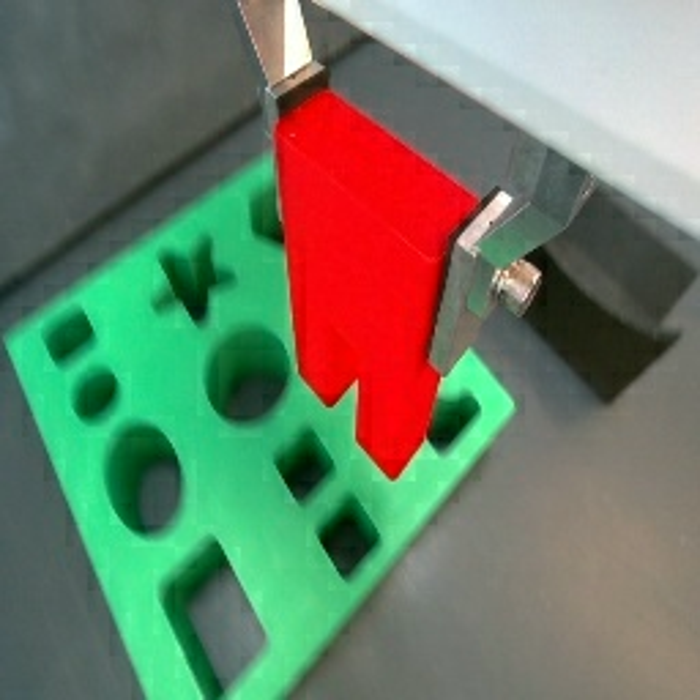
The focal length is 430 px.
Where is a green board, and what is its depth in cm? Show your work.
Location: (154, 362)
Edges: (68, 292), (373, 586)
Size in pixels = sqrt((373 - 68)**2 + (586 - 292)**2) = 424 px
Real size ~ 23.9 cm
Distance from the camera = focal length * real size / size in pixels = 430 * 23.9 / 424 = 24.2 cm
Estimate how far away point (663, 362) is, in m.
0.34
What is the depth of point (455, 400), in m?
0.27
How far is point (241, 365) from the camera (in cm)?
30.3
